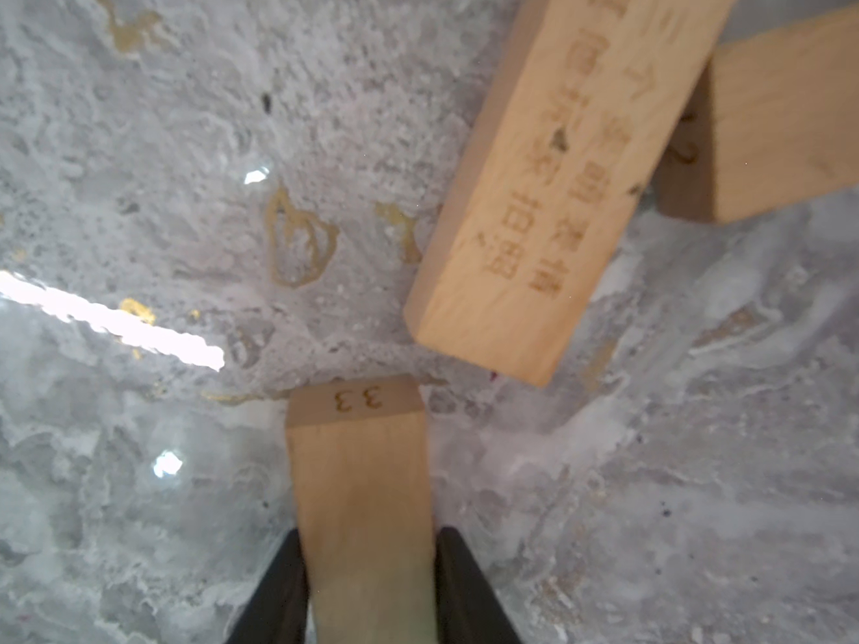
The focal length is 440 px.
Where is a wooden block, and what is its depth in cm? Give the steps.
Pixel: (357, 436)
Opposite edges: (302, 548), (434, 538)
Size in pixels = sqrt((434 - 302)^2 + (548 - 538)^2) = 132 px
Actual size ≈ 2.4 cm
Depth = focal length * actual size / size in pixels = 440 * 2.4 / 132 = 8.0 cm
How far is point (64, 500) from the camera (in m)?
0.092
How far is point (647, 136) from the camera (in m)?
0.064
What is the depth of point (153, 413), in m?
0.087
